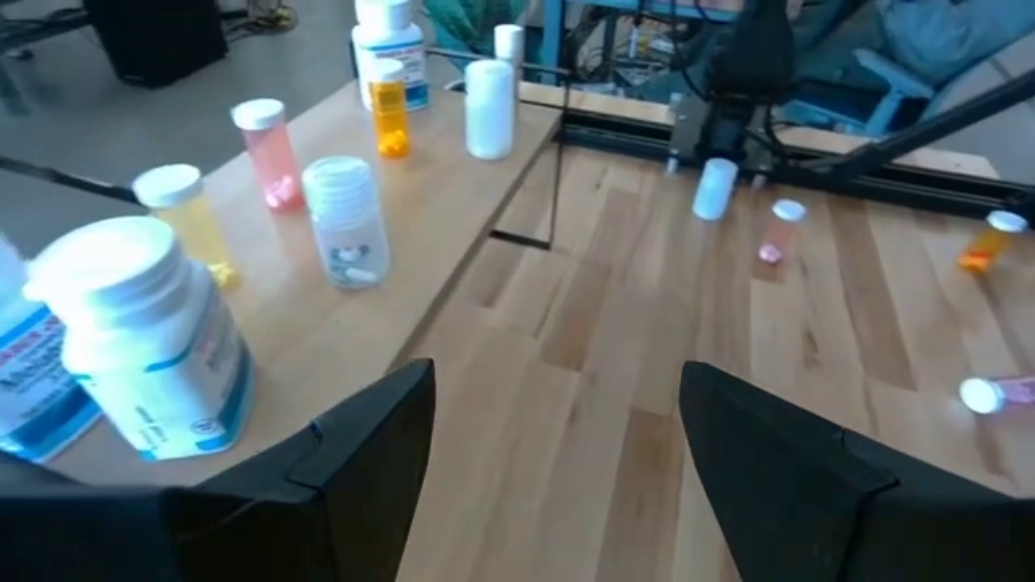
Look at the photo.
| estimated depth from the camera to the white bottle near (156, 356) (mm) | 169 |
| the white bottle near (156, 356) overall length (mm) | 92 |
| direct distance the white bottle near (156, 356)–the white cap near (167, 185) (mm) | 103 |
